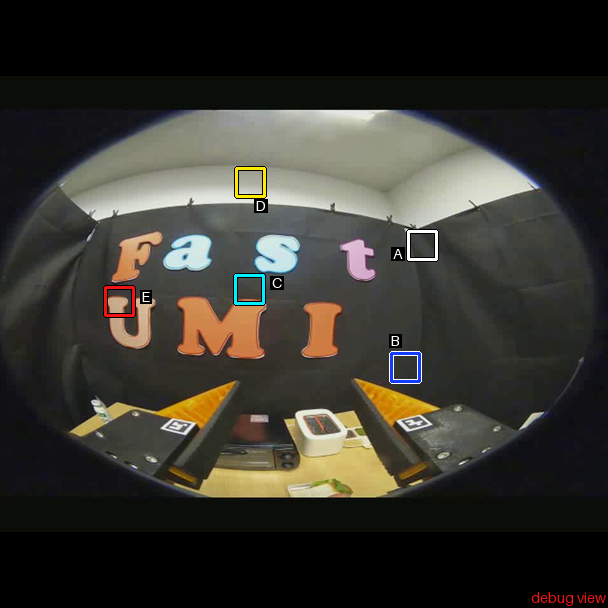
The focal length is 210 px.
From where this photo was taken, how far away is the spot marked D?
147.5 cm

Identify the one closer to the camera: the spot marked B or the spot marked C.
the spot marked C

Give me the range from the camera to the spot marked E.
62.6 cm

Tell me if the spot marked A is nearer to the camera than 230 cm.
yes

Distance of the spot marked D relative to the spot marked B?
193.0 cm

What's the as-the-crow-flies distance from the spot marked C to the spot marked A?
95.8 cm

